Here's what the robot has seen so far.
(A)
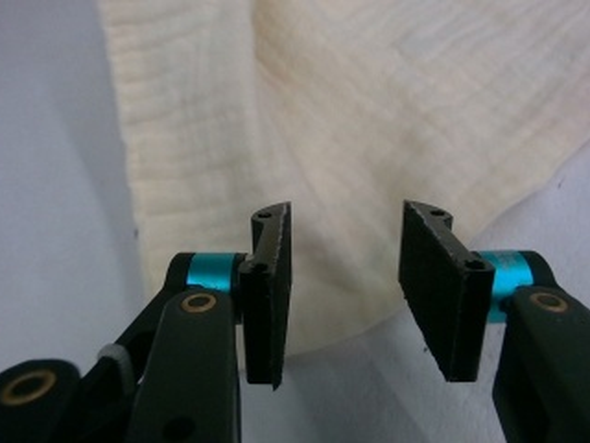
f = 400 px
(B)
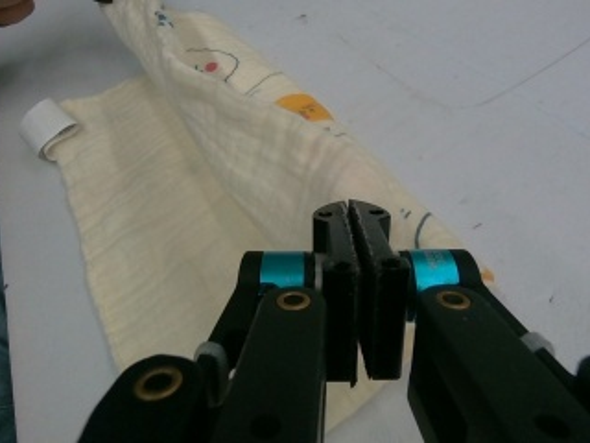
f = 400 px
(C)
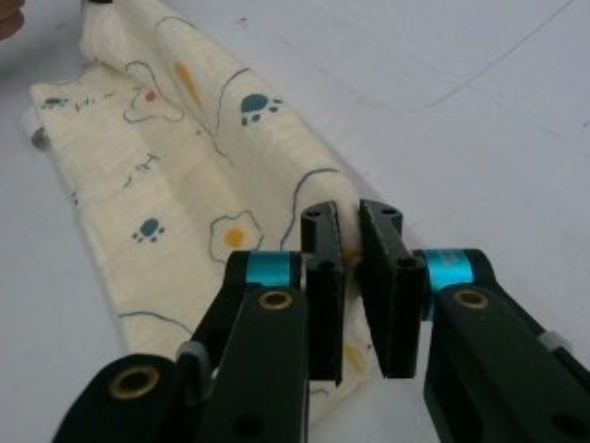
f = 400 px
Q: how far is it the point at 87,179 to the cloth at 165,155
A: 5 cm
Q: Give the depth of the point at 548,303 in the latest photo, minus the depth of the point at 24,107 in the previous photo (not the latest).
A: -20 cm
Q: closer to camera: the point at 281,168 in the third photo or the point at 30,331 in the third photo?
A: the point at 281,168 in the third photo
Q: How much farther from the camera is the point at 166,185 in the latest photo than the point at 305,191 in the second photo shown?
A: 3 cm
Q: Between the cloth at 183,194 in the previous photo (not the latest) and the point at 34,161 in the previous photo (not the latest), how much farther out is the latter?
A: 6 cm
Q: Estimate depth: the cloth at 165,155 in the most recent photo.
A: 23 cm
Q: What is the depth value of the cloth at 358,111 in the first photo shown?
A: 15 cm
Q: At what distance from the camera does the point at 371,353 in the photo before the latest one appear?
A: 8 cm
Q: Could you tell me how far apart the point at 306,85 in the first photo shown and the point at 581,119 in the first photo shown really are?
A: 10 cm
